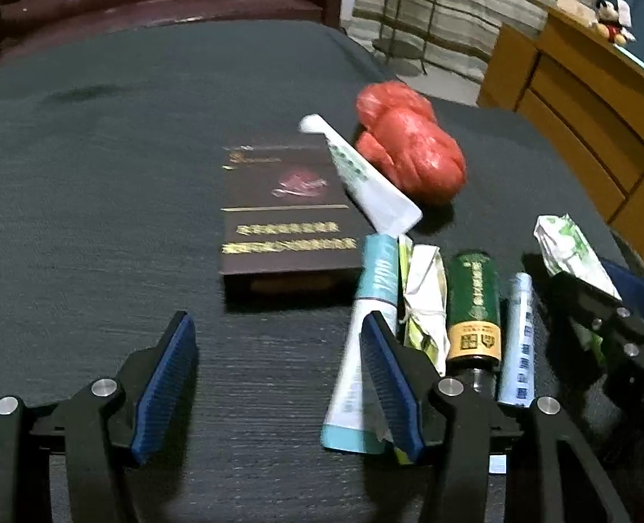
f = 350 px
* **viewer distance to the pale blue tube at (517, 343):** 12.8 cm
* **the dark carton at (288, 212) depth (from camera):** 14.4 cm
* **the green can at (474, 309) depth:** 12.6 cm
* **point (292, 4) vs the crumpled wrapper at (424, 303) nearer camera:** the crumpled wrapper at (424, 303)
* **the teal tube at (351, 376) z-depth:** 12.4 cm
* **how much farther point (419, 23) is than point (193, 66):** 131.1 cm
